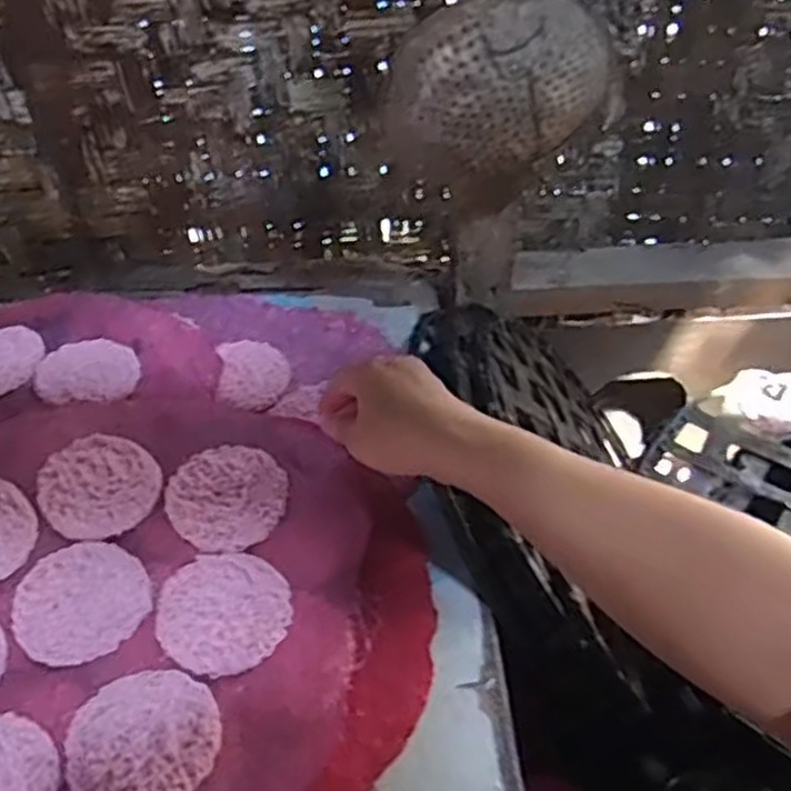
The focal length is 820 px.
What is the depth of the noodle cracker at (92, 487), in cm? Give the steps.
Endpoints: (35, 487), (162, 487)
Real size ≈ 8.5 cm
Size in pixels = 162 - 35 = 127 px
Distance from the camera = focal length × real size / size in pixels = 820 × 8.5 / 127 = 54.9 cm
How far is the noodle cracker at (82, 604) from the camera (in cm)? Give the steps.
Endpoints: (12, 604), (153, 604)
Real size ≈ 8.6 cm
Size in pixels = 153 - 12 = 141 px
Distance from the camera = focal length × real size / size in pixels = 820 × 8.6 / 141 = 50.0 cm
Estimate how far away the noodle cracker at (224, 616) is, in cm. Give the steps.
Endpoints: (156, 615), (293, 615)
Real size ≈ 8.2 cm
Size in pixels = 293 - 156 = 137 px
Distance from the camera = focal length × real size / size in pixels = 820 × 8.2 / 137 = 49.1 cm
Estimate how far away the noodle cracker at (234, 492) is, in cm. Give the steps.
Endpoints: (163, 498), (288, 498)
Real size ≈ 8.3 cm
Size in pixels = 288 - 163 = 125 px
Distance from the camera = focal length × real size / size in pixels = 820 × 8.3 / 125 = 54.4 cm
